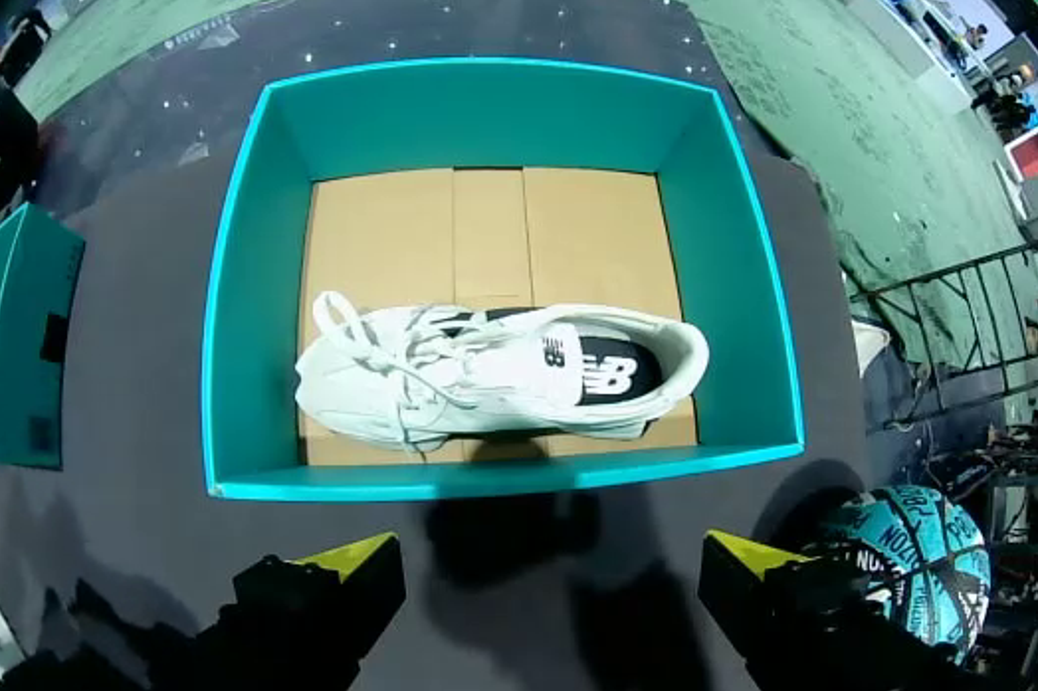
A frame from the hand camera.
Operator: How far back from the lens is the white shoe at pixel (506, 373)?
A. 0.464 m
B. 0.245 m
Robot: B
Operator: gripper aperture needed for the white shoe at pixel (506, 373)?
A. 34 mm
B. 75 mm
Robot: B
